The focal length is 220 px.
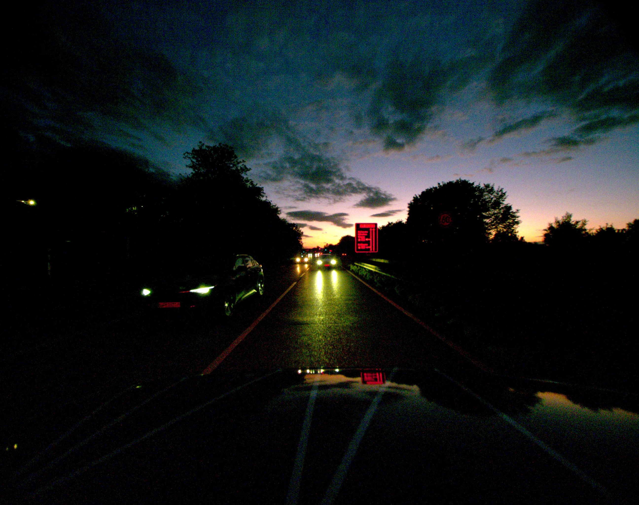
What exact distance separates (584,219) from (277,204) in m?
55.9

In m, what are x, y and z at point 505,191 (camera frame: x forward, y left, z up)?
(27.59, -22.69, 7.72)

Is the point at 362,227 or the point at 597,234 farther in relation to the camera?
the point at 597,234

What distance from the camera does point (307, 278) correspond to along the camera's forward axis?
14782 mm

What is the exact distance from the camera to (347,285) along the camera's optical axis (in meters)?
11.4

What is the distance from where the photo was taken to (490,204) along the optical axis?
26207mm

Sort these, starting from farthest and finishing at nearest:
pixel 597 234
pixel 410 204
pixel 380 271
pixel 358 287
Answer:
pixel 597 234 → pixel 410 204 → pixel 380 271 → pixel 358 287

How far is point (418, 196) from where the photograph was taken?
36705 mm

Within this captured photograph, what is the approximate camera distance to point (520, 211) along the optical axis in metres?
26.4

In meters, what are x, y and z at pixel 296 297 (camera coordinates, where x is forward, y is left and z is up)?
(8.50, 0.93, -1.62)

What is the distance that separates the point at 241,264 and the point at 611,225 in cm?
7626

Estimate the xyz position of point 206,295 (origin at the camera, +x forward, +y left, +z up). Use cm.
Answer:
(489, 249, -89)

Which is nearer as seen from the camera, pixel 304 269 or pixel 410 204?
pixel 304 269

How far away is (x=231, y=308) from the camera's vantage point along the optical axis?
226 inches

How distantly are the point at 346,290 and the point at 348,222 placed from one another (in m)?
16.3

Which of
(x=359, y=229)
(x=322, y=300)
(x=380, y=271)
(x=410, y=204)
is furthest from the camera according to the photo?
(x=410, y=204)

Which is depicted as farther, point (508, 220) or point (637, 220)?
point (637, 220)

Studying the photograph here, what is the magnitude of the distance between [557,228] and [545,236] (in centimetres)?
182

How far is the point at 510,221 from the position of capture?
26.1 metres

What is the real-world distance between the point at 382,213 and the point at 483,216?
13.7m

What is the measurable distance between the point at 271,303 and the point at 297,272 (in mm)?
11648

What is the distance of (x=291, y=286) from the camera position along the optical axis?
11.3 meters

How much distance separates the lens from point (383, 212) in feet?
82.0
